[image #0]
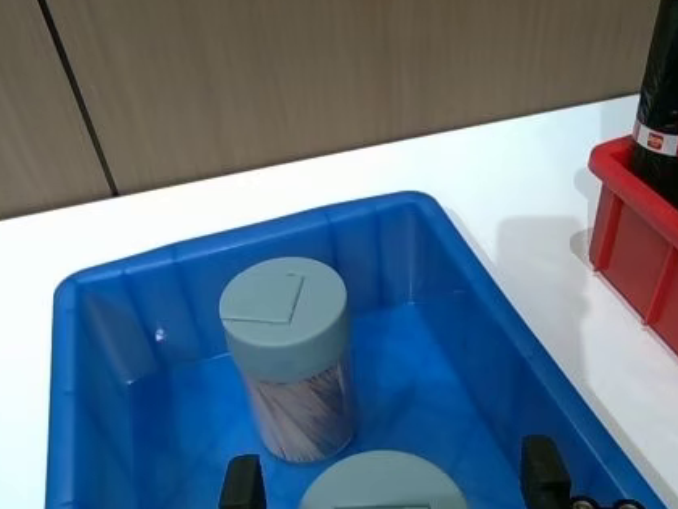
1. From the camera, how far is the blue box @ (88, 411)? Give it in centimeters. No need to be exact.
about 24 cm
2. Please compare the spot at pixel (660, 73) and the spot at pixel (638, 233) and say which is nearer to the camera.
the spot at pixel (660, 73)
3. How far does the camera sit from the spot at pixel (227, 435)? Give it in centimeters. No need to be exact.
about 29 cm
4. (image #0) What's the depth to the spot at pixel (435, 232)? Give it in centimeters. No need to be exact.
about 29 cm
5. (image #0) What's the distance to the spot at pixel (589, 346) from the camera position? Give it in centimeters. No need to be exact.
about 32 cm
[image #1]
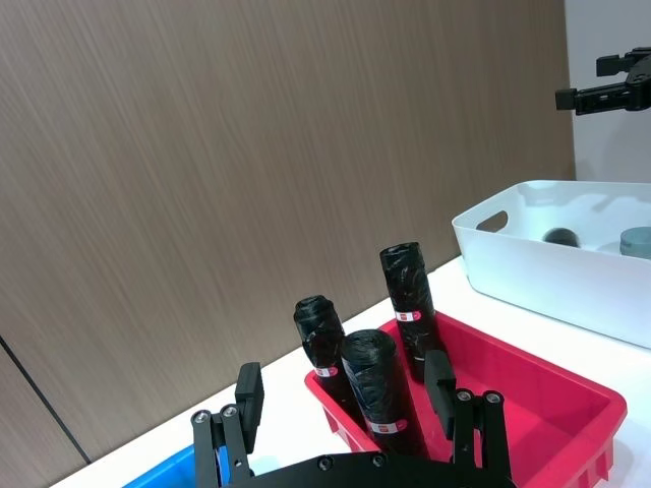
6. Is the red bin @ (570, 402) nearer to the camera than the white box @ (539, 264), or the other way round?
the red bin
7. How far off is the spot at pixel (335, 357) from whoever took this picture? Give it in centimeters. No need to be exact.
about 39 cm
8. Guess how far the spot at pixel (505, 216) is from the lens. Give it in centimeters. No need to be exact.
about 70 cm
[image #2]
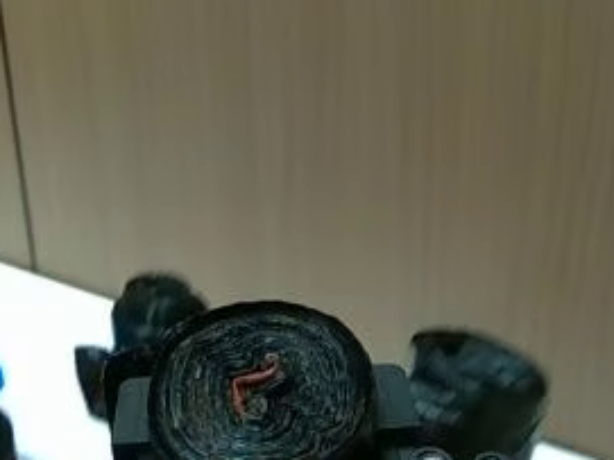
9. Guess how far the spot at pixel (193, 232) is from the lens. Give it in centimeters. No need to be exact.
about 60 cm
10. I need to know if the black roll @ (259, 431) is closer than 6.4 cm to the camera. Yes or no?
no
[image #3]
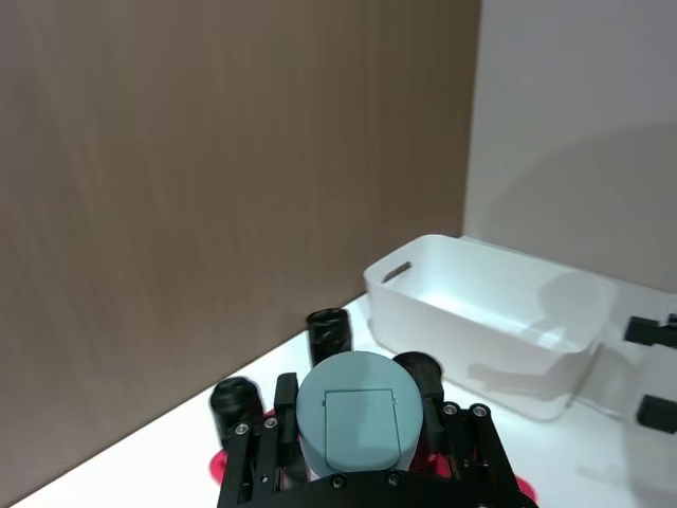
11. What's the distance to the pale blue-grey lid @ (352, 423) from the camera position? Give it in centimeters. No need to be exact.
about 16 cm
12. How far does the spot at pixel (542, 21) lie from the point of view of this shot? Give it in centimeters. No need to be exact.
about 71 cm
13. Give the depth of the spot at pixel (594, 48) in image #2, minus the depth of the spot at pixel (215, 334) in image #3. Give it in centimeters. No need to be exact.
-14 cm
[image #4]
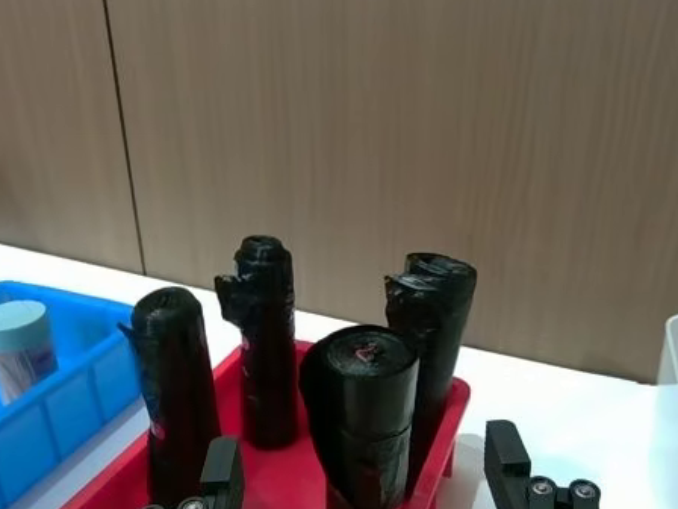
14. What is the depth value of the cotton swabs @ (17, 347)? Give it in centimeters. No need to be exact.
about 46 cm
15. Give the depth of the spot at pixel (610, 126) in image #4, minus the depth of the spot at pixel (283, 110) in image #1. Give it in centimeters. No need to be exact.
-8 cm
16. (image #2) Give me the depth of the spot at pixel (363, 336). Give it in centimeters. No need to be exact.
about 56 cm
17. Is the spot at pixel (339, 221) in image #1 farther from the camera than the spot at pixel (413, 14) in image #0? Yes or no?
yes
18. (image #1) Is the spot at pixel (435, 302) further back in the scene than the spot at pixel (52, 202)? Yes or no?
yes
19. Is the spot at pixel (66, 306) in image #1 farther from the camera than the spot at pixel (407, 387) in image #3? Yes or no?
yes
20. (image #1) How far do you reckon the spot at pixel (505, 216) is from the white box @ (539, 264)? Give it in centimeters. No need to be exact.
about 24 cm
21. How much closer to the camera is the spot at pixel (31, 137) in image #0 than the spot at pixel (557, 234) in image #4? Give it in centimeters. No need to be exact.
9 cm
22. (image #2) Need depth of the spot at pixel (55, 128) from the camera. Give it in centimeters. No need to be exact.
about 63 cm
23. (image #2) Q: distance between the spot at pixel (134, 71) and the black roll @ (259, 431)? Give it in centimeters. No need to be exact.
about 46 cm
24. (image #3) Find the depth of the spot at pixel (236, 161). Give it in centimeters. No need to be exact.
about 51 cm
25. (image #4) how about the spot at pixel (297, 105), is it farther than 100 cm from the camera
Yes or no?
no
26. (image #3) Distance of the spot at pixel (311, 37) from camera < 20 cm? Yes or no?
no
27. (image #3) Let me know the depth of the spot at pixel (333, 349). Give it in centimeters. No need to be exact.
about 41 cm
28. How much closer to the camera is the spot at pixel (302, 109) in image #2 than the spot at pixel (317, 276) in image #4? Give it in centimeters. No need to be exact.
12 cm
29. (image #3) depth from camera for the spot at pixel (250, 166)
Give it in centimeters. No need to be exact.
about 53 cm
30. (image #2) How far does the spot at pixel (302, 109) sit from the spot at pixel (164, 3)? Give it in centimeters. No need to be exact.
about 11 cm
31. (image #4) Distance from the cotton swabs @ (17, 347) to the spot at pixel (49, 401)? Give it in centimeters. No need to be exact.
about 7 cm
